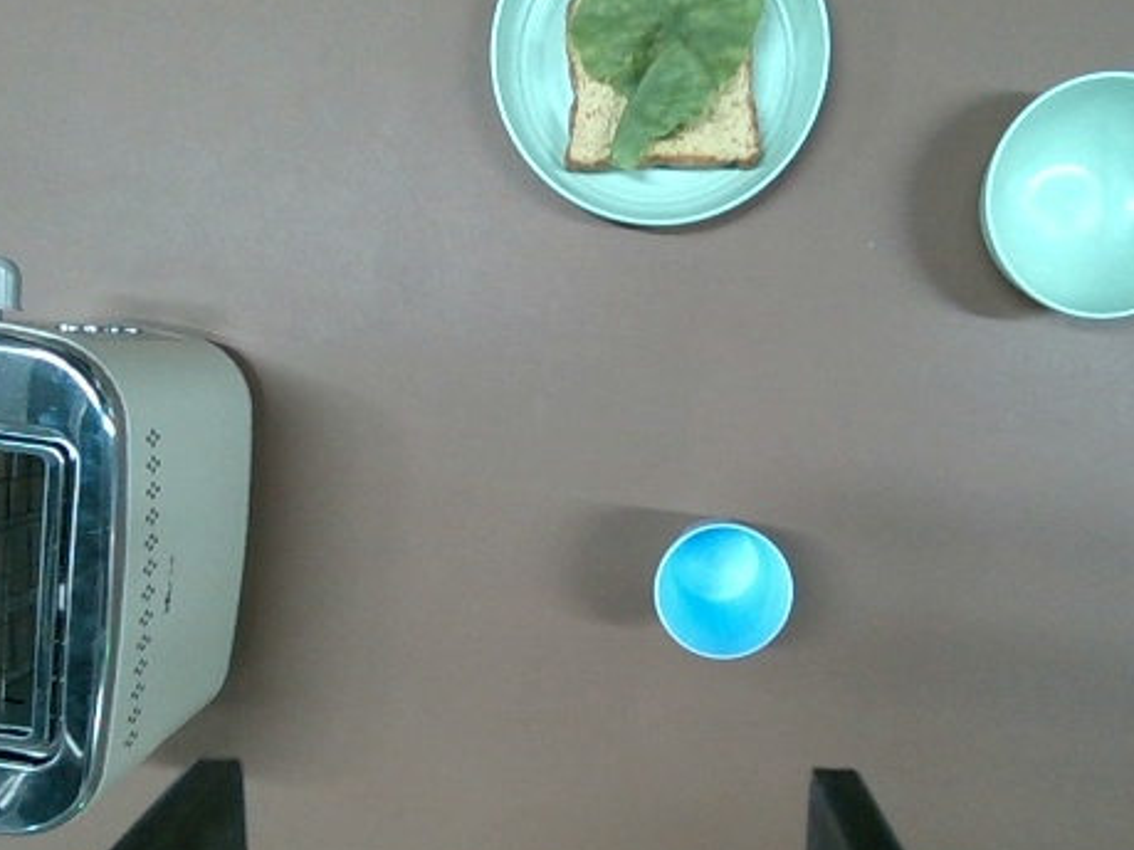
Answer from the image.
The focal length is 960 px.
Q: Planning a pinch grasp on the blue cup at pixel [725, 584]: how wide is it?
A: 8.0 cm
